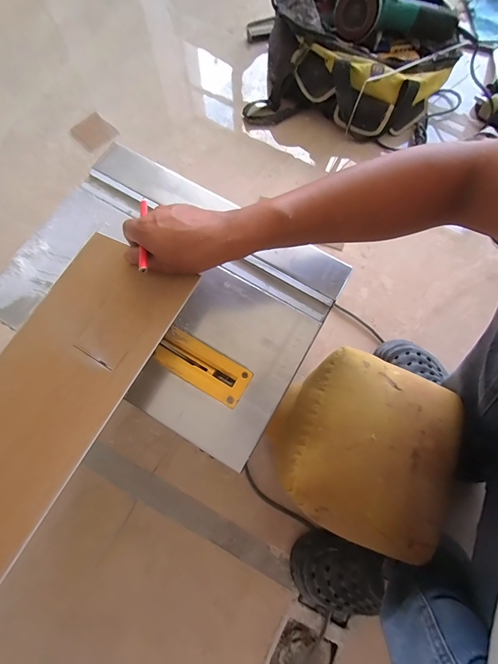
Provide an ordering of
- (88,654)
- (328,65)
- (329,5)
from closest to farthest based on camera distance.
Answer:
(88,654), (328,65), (329,5)

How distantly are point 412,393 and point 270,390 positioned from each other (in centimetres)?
19.9

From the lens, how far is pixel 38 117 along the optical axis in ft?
2.651

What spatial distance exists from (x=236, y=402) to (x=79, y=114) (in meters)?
0.897

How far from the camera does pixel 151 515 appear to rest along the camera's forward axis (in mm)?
589

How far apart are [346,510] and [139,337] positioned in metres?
0.326

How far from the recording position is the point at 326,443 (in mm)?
398

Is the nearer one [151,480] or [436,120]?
[151,480]

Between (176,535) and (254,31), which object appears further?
(254,31)

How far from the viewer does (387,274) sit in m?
0.715

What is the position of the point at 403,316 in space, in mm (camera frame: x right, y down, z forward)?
(344, -35, 683)

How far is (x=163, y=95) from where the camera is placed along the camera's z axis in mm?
799

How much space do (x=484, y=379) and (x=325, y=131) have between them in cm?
74.9

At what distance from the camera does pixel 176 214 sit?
12.73 inches

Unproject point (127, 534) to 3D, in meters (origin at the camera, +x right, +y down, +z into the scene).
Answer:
(-0.228, 0.382, 0.578)

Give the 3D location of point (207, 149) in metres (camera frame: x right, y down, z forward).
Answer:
(-0.103, -0.453, 0.762)

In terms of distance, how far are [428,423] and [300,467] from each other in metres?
0.174

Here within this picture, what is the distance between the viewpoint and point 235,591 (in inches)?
22.14

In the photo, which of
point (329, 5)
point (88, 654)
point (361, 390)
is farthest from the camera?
point (329, 5)

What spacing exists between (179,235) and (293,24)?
2.381ft

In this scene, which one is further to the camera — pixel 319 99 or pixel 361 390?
pixel 319 99

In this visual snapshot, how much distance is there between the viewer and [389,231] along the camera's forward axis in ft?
1.078

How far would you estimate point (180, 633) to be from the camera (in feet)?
1.774
